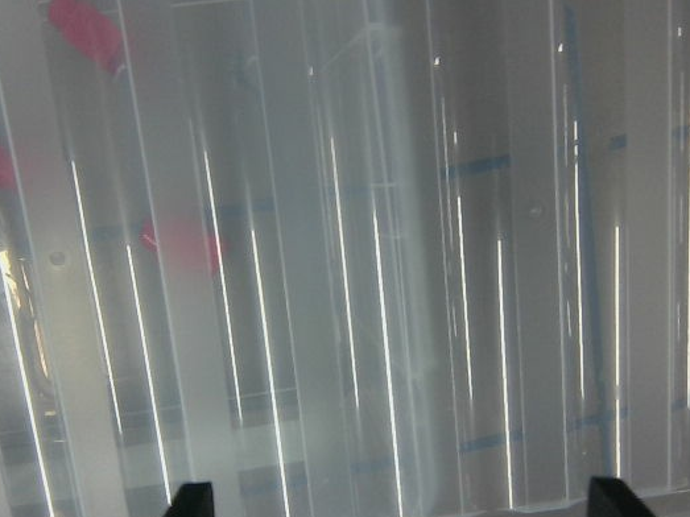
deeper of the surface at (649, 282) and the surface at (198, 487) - the surface at (649, 282)
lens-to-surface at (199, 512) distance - 13.2 cm
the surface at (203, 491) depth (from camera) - 13.8 cm
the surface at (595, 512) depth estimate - 13.9 cm
